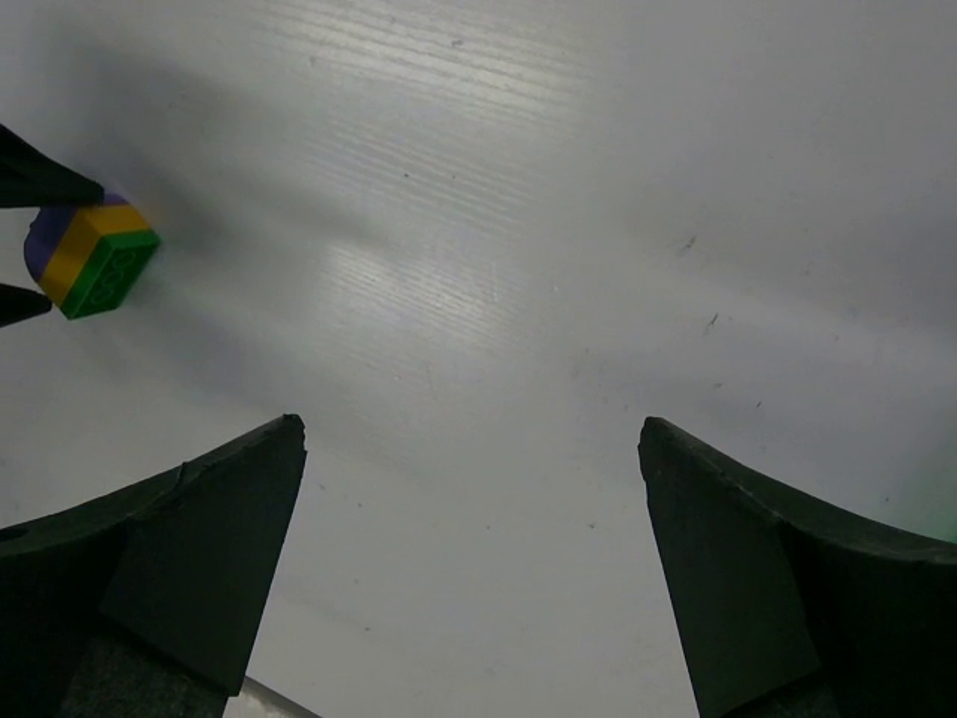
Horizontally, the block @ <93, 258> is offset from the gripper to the left.
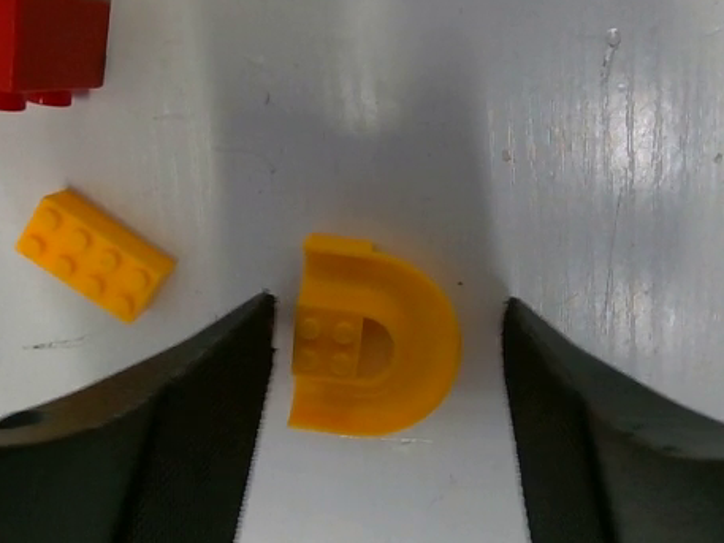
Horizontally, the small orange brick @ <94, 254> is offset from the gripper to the left.
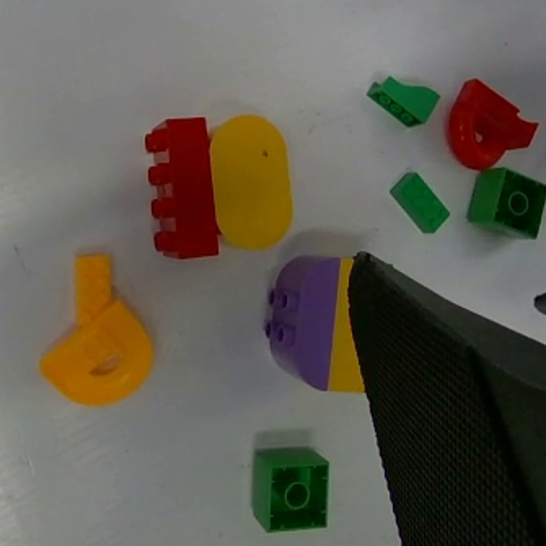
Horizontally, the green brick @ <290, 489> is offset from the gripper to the right.
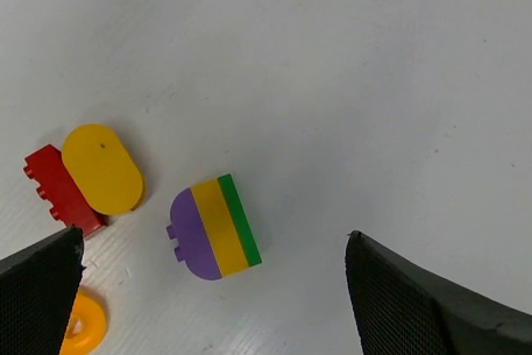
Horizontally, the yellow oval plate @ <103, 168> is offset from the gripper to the left.
